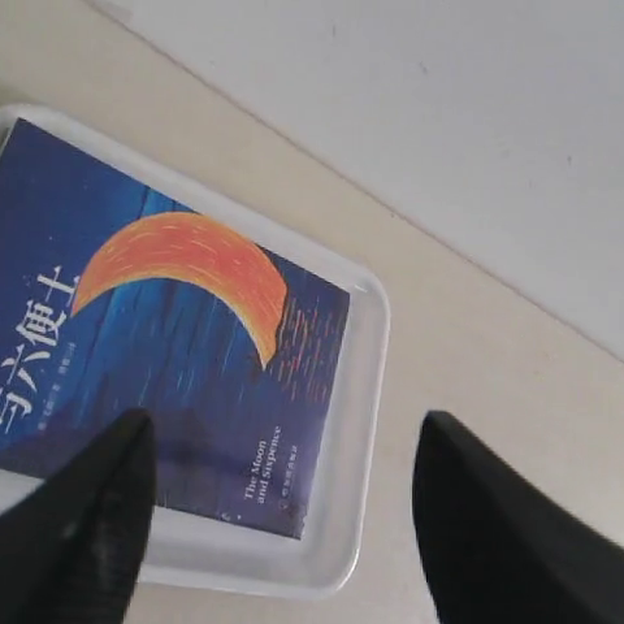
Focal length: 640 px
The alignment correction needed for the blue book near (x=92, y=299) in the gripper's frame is 90 mm to the left and 37 mm down.
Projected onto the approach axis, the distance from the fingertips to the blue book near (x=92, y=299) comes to 173 mm.
